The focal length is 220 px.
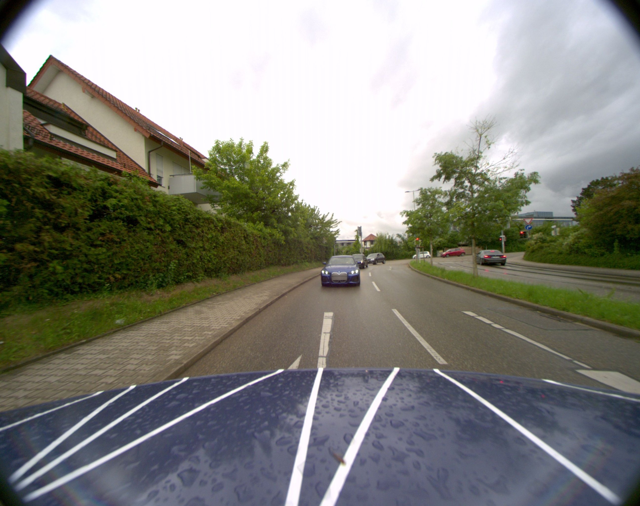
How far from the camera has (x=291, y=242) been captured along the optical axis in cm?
1994

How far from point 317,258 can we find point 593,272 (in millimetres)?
21403

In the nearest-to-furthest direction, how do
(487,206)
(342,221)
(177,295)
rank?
(177,295) < (487,206) < (342,221)

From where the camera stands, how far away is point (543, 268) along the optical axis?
16823 mm

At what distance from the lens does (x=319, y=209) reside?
2991 cm

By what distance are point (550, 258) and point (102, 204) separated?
1097 inches

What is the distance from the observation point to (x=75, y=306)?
4.56m

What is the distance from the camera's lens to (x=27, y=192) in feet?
12.0

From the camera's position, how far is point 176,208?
695 centimetres

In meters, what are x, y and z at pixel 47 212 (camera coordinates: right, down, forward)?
(-4.71, -0.73, 3.86)

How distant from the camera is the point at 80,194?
440 centimetres

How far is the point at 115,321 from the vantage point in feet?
15.2

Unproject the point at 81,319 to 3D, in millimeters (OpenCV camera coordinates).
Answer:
(-4639, 1238, 4342)

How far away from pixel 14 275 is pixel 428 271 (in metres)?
17.0

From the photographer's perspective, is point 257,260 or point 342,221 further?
point 342,221

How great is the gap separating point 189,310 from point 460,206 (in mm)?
10351

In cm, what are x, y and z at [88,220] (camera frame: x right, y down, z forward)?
(-470, -71, 453)

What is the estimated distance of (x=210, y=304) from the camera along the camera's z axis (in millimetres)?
7291

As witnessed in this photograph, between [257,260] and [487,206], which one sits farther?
[257,260]

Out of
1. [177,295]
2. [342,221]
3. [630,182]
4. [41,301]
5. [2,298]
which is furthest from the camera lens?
[342,221]

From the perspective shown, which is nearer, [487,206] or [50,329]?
[50,329]

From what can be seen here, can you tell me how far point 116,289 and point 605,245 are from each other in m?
25.4

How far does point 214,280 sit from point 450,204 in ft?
37.4
